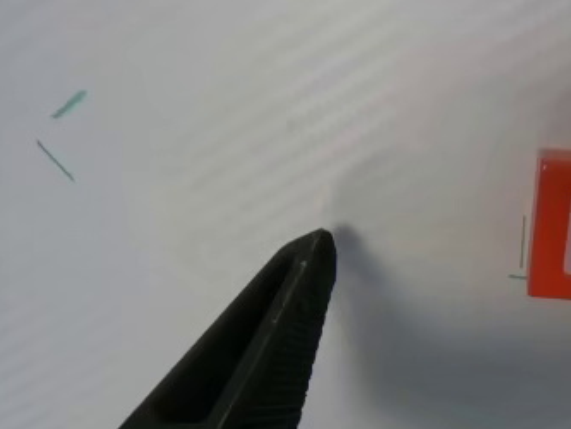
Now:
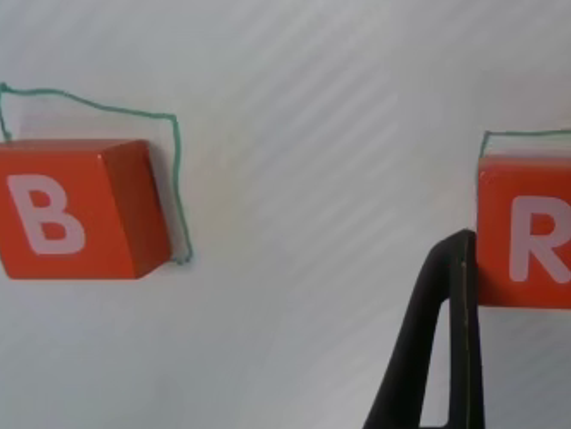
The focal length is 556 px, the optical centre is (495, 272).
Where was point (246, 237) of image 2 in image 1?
out of view
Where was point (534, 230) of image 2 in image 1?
moved
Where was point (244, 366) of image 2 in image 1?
out of view
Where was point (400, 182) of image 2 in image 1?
out of view
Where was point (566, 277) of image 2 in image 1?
moved
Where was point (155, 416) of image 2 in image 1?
out of view
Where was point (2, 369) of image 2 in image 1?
out of view
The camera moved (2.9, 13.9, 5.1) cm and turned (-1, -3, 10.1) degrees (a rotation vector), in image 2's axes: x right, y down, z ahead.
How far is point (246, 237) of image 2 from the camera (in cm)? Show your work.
Match in image 1: out of view, so can't triangulate
Depth: about 13.4 cm
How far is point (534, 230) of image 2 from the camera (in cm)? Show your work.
Match in image 1: it moved, so can't triangulate
Depth: about 10.9 cm
